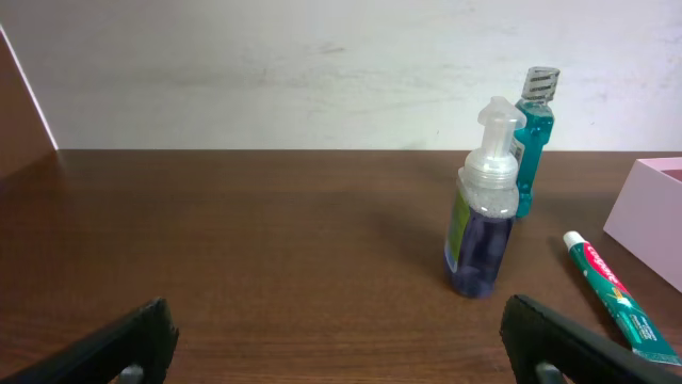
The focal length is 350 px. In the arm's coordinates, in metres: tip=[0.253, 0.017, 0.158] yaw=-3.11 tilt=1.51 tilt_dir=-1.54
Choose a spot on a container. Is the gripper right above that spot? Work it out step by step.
Container: at (655, 208)
Going straight down, the gripper lands: below the image
Error right in the image ≈ 0.318 m
Error up in the image ≈ 0.230 m
Image right, in the arm's axes = (cos(yaw), sin(yaw)) = (cos(-3.11), sin(-3.11)) = (-1.000, -0.032)
Image up, in the arm's axes = (-sin(yaw), cos(yaw)) = (0.032, -1.000)
Move = error right × image right + error up × image up = 0.318 × (-1.000, -0.032) + 0.230 × (0.032, -1.000) = (-0.311, -0.240) m
New position = tip + move = (0.253, 0.017) + (-0.311, -0.240) = (-0.058, -0.223) m
Length of the move = √((-0.311)² + (-0.240)²) = 0.393 m
Lined up (within 0.02 m)? 0.393 ≥ 0.02, so no
